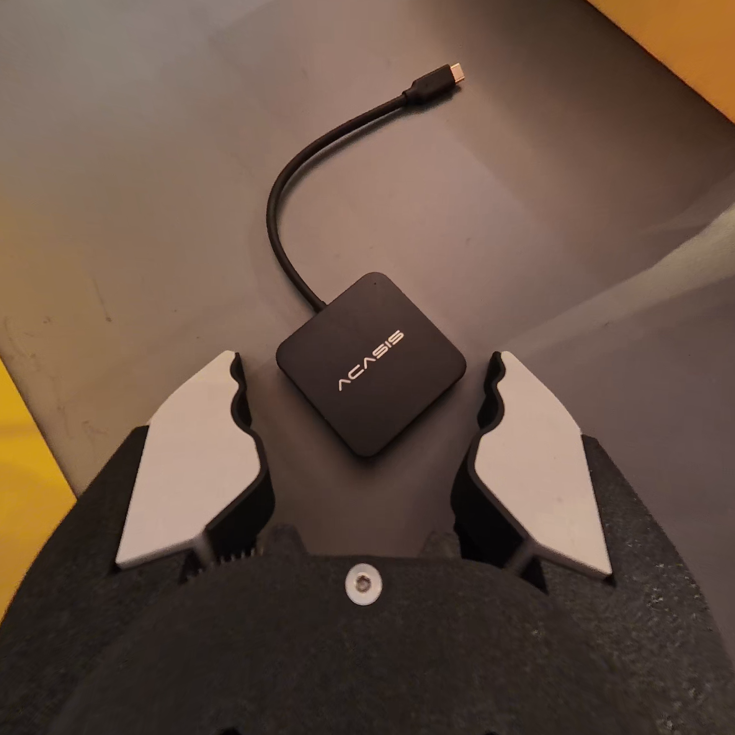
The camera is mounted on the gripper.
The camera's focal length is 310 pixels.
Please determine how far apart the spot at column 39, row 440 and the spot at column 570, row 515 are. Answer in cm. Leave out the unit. 19.0
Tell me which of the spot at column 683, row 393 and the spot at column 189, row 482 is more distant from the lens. spot at column 683, row 393
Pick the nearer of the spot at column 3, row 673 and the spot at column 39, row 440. spot at column 3, row 673
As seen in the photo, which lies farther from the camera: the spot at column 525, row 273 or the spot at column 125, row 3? spot at column 125, row 3
